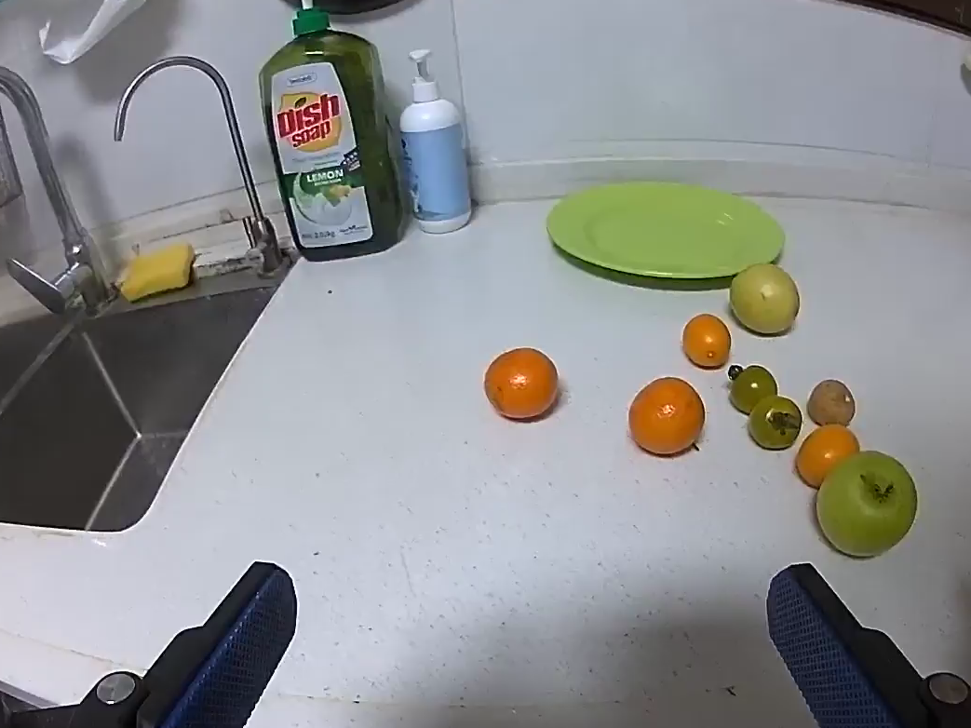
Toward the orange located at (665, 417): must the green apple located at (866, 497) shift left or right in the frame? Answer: left
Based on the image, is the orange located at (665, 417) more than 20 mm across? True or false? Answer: true
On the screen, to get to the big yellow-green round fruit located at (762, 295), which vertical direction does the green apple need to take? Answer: up
